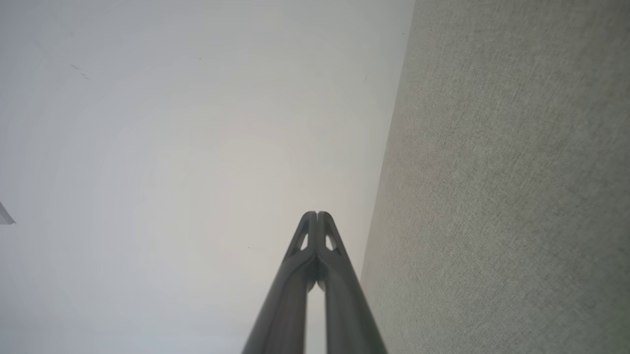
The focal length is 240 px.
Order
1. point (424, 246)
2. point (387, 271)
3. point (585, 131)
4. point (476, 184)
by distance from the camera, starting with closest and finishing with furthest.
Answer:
point (585, 131) → point (476, 184) → point (424, 246) → point (387, 271)

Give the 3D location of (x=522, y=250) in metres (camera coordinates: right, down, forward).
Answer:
(0.119, 0.032, 0.136)

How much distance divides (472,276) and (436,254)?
4.4 cm

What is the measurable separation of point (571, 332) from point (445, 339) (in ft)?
0.364

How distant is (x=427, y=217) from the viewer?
0.229 metres

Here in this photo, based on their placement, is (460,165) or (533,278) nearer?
(533,278)

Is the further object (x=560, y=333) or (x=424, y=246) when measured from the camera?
(x=424, y=246)

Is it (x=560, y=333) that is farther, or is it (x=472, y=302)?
(x=472, y=302)

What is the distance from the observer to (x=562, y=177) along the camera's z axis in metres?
0.116

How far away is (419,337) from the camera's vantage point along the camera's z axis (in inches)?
9.82

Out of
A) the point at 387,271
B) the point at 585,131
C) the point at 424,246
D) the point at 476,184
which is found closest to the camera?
the point at 585,131

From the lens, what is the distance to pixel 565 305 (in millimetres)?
114

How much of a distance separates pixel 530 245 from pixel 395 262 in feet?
0.601

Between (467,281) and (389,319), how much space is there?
7.36 inches

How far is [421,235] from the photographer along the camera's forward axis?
0.794ft

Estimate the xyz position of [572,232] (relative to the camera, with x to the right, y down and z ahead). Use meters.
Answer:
(0.122, 0.018, 0.111)

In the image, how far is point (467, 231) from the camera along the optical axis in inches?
7.00

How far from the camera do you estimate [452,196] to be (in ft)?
0.635

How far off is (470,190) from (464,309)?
9.1 cm

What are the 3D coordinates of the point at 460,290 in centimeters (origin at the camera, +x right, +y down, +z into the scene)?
(11.3, 7.5, 18.7)

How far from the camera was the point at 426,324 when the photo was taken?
0.235 meters

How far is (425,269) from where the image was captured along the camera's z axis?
0.236 m

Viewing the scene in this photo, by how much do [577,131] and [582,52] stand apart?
0.035 metres
